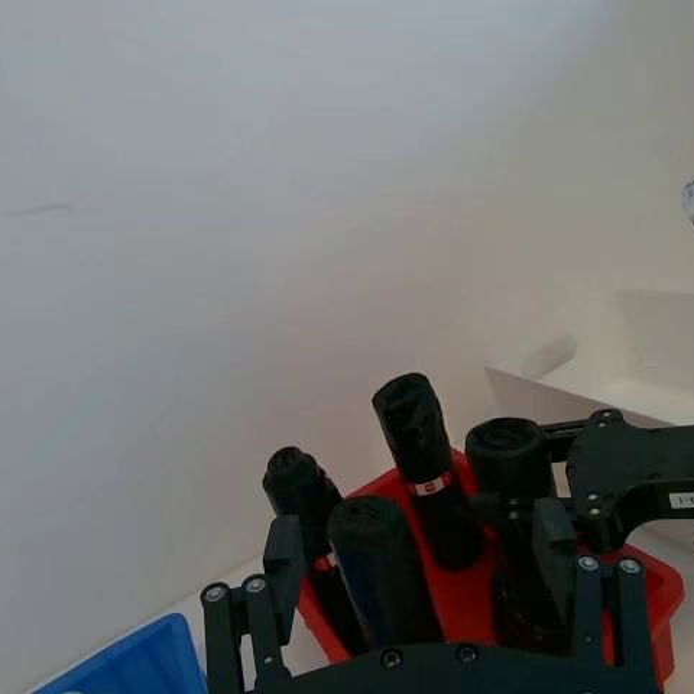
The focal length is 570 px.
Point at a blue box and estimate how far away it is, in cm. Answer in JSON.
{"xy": [148, 658], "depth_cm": 38.7}
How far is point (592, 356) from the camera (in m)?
0.616
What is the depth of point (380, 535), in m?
0.270
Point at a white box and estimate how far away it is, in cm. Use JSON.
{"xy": [681, 349], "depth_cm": 55.7}
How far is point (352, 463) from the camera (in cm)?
57.5
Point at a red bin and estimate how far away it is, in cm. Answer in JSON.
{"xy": [665, 590], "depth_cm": 30.6}
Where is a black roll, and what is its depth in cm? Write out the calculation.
Position in the image: (385, 571)
Edge pixels: (345, 587), (419, 561)
Span in pixels = √((419 - 345)² + (587 - 561)²) = 78 px
Actual span ≈ 3.9 cm
Depth = focal length × actual span / span in pixels = 570 × 3.9 / 78 = 28.5 cm
